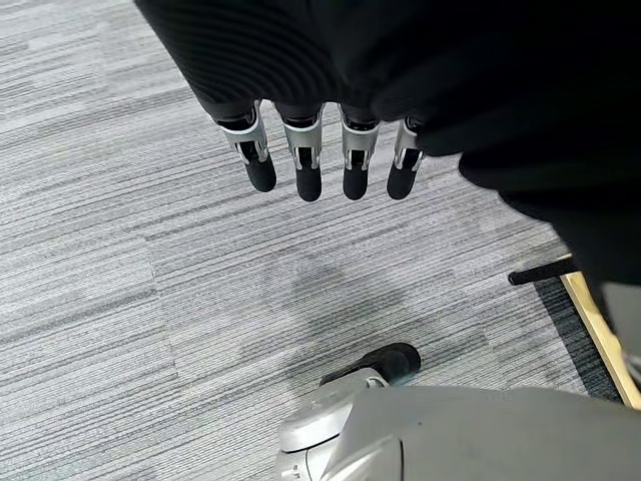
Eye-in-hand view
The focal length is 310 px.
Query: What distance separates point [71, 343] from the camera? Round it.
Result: From the look of it, point [71, 343] is 20 in from the camera.
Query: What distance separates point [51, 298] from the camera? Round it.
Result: From the look of it, point [51, 298] is 20 in from the camera.
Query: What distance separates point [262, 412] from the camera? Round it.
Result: From the look of it, point [262, 412] is 20 in from the camera.
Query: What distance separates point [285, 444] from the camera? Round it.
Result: From the look of it, point [285, 444] is 11 in from the camera.
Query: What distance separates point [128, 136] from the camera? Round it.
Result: From the look of it, point [128, 136] is 23 in from the camera.
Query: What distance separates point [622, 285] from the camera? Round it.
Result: From the look of it, point [622, 285] is 3 in from the camera.
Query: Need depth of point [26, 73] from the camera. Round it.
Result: Along the camera's viewing axis, point [26, 73] is 24 in out.
